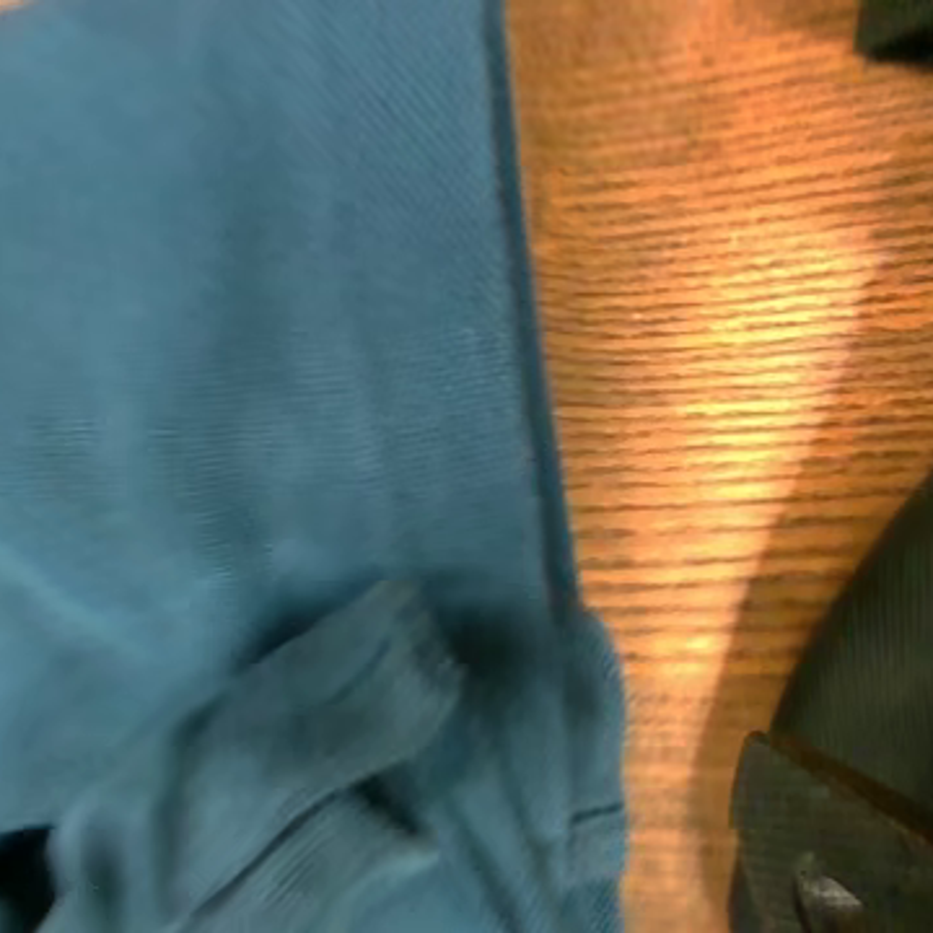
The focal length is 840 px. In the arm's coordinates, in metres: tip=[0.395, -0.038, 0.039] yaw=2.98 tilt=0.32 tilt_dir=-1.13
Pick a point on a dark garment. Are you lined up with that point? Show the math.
Dark garment: pixel (34, 379)
Going straight down, the gripper lands at: (397, 631)
Error right in the image ~ -0.065 m
Error up in the image ~ 0.040 m
Image right, in the arm's axes = (cos(yaw), sin(yaw)) = (cos(2.98), sin(2.98)) = (-0.987, 0.161)
Image up, in the arm's axes = (-sin(yaw), cos(yaw)) = (-0.161, -0.987)
Move = error right * image right + error up * image up = -0.065 * (-0.987, 0.161) + 0.040 * (-0.161, -0.987) = (0.058, -0.050) m
Goal = tip + move = (0.395, -0.038) + (0.058, -0.050) = (0.453, -0.088) m
Distance to move = sqrt(0.058**2 + (-0.050)**2) = 0.077 m
Lined up (within 0.02 m)? 0.077 >= 0.02, so no
